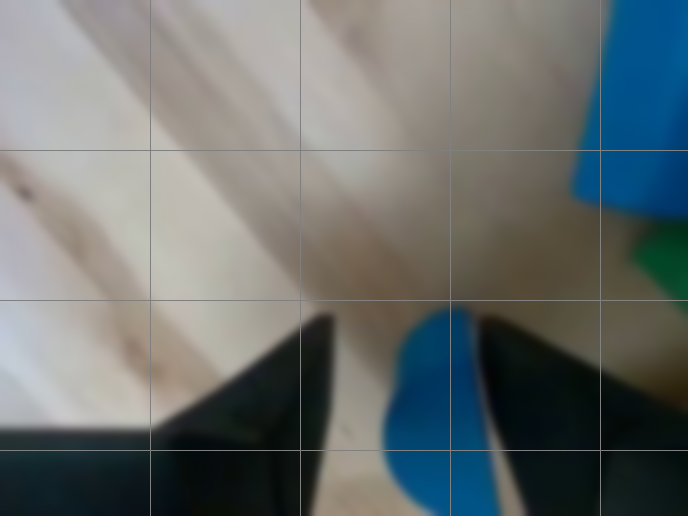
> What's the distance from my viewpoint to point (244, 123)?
11.3 cm.
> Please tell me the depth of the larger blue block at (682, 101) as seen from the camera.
7.3 cm.
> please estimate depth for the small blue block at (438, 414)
9.5 cm.
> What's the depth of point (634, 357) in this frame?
10.8 cm.
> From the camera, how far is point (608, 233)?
10.3 cm.
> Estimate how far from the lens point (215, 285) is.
12.4 cm.
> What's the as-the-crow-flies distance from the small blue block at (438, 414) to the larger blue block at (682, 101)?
7.2 cm.
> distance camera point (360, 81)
10.5 cm.
